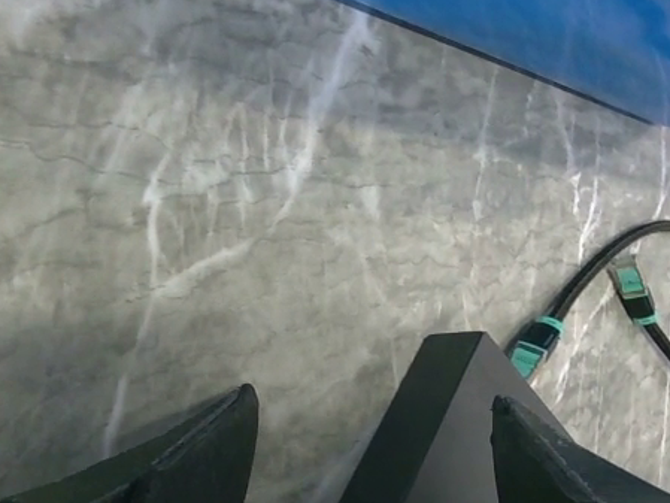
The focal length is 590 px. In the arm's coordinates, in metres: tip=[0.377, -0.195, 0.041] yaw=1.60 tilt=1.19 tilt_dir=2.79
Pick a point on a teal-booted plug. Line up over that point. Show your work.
Teal-booted plug: pixel (631, 291)
Spot straight below the gripper: (312, 407)
Gap right in the picture ≈ 0.188 m
Gap up in the picture ≈ 0.066 m
Picture right, in the arm's axes = (cos(yaw), sin(yaw)) = (cos(1.60), sin(1.60)) = (-0.029, 1.000)
Picture up, in the arm's axes = (-sin(yaw), cos(yaw)) = (-1.000, -0.029)
Move = gap right × picture right + gap up × picture up = 0.188 × (-0.029, 1.000) + 0.066 × (-1.000, -0.029) = (-0.071, 0.186) m
Goal = tip + move = (0.377, -0.195) + (-0.071, 0.186) = (0.306, -0.009) m
Distance to move = √((-0.071)² + 0.186²) = 0.199 m
Lined up already (within 0.02 m)? 0.199 ≥ 0.02, so no
